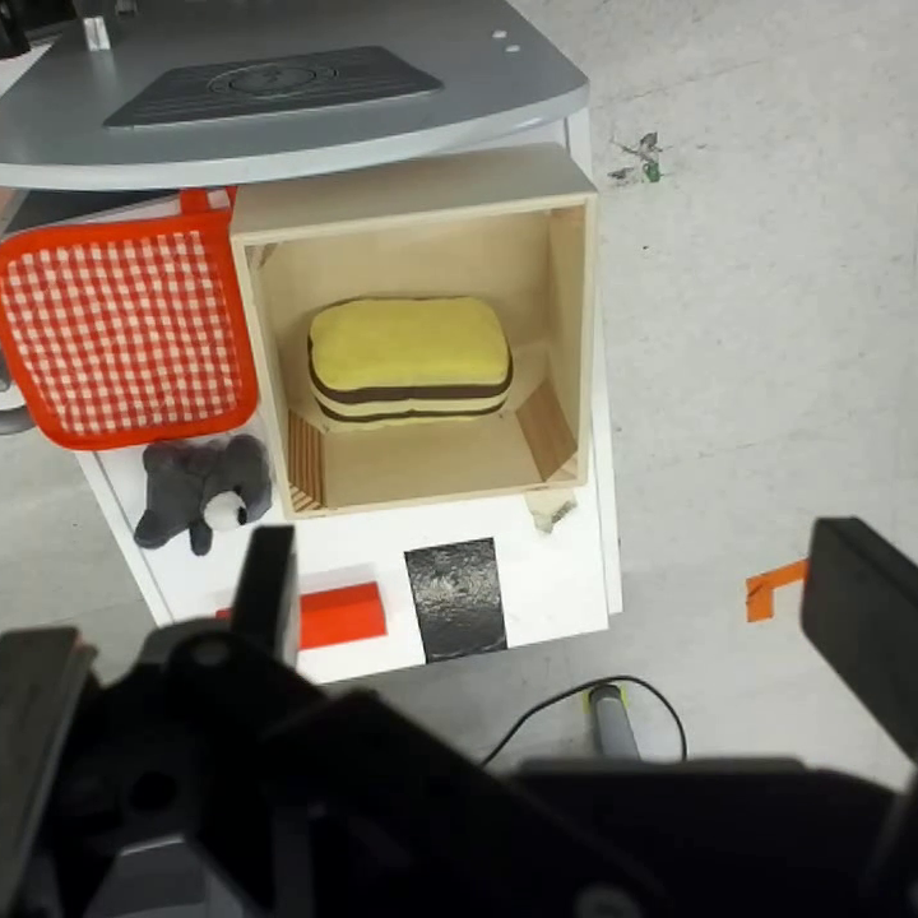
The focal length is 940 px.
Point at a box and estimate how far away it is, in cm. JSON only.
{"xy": [429, 469], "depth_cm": 41.9}
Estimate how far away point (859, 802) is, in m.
0.09
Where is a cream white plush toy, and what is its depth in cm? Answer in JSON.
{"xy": [407, 347], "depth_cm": 38.2}
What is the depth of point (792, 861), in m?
0.08
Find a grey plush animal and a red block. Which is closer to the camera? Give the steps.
Grey plush animal: pixel (202, 487), depth ≈ 43.5 cm
Red block: pixel (342, 613), depth ≈ 50.8 cm
Comparison: 43.5 < 50.8
Answer: grey plush animal
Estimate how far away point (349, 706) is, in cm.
9.6
